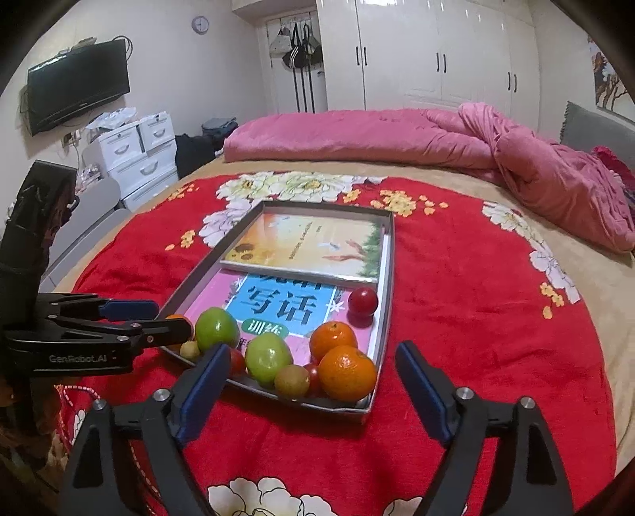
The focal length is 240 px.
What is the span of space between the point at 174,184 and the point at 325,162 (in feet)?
1.665

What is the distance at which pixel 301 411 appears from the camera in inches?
6.91

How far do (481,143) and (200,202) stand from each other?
0.803 metres

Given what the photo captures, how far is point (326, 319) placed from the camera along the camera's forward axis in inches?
9.68

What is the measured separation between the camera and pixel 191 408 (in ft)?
0.207

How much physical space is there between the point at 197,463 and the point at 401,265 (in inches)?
12.16

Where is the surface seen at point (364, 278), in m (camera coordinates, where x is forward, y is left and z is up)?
(0.268, -0.056, 0.000)

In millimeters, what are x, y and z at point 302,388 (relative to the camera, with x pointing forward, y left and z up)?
(152, 8, -74)

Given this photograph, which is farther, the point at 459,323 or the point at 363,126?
the point at 363,126

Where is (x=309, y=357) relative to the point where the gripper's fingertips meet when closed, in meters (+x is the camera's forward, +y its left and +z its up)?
(0.084, 0.006, -0.036)

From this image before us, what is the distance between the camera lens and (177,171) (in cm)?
134.3

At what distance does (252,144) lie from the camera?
0.720m

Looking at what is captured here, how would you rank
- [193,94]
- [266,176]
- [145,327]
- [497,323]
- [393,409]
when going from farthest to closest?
1. [193,94]
2. [266,176]
3. [497,323]
4. [393,409]
5. [145,327]

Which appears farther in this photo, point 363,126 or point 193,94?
point 193,94

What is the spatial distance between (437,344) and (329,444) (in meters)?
0.135

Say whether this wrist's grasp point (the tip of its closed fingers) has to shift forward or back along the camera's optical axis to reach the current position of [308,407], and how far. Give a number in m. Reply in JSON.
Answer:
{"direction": "forward", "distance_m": 0.023}

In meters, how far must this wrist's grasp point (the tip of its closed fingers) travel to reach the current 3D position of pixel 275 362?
0.062

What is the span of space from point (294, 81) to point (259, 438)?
11.685 ft

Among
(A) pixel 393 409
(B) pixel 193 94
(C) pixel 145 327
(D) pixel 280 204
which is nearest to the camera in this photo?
(C) pixel 145 327

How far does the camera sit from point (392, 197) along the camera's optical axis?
422mm

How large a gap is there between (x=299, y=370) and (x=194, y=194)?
537mm

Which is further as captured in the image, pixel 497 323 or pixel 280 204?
pixel 280 204

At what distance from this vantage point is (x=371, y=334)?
227 millimetres

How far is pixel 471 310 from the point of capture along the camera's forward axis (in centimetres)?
22.7

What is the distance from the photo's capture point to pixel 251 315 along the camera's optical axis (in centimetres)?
25.4

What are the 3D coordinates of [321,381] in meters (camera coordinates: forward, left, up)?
(0.159, -0.005, -0.072)

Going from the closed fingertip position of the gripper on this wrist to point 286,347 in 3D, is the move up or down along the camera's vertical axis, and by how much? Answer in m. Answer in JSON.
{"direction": "down", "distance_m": 0.020}
